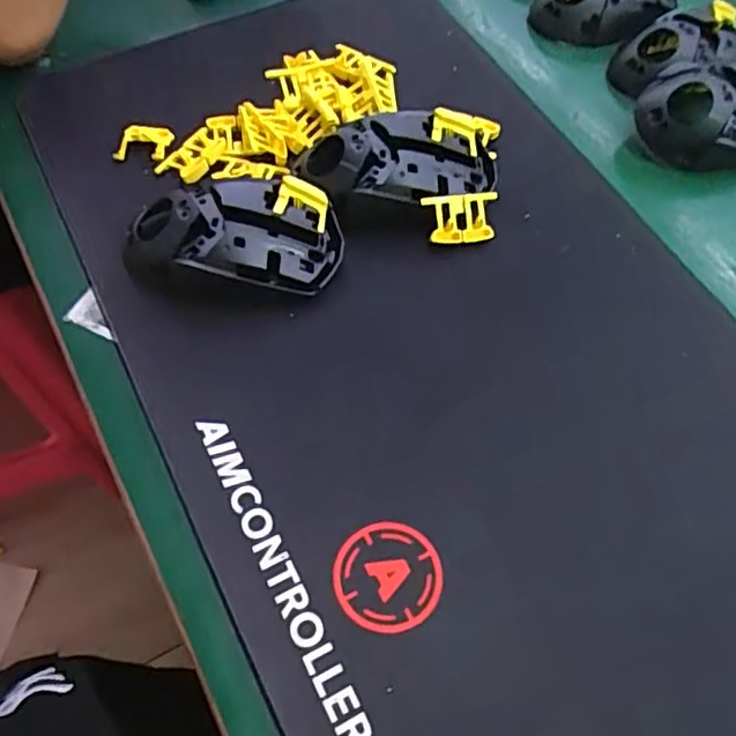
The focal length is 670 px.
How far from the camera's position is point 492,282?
381 millimetres

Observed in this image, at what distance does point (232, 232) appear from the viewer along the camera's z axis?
0.356 m

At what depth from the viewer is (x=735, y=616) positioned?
12.72 inches

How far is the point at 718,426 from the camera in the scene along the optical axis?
13.45 inches

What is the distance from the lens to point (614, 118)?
1.592 feet

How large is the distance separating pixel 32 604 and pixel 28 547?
0.087 m

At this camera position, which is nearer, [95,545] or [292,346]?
[292,346]

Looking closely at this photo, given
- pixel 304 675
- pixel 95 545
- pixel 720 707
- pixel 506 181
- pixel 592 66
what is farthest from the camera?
pixel 95 545

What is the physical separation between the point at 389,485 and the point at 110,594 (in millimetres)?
814

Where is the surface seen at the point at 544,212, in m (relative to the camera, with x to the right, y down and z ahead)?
(0.106, -0.093, 0.405)

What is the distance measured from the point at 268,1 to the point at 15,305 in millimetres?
405

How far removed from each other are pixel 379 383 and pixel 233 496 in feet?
0.325

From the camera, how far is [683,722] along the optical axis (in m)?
0.319

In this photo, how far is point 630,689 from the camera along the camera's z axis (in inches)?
12.83

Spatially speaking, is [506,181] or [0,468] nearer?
[506,181]

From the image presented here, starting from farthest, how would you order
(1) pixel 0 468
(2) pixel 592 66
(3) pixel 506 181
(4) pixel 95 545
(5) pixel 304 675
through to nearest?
1. (4) pixel 95 545
2. (1) pixel 0 468
3. (2) pixel 592 66
4. (3) pixel 506 181
5. (5) pixel 304 675

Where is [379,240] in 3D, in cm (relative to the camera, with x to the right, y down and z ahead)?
(0.7, -7.1, 38.2)

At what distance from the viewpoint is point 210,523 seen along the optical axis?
30.5cm

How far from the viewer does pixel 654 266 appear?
377 millimetres

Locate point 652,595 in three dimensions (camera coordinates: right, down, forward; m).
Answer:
(0.143, 0.114, 0.331)

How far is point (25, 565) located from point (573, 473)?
95.5 centimetres

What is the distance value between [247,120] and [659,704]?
1.301 ft

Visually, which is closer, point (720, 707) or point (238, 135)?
point (720, 707)
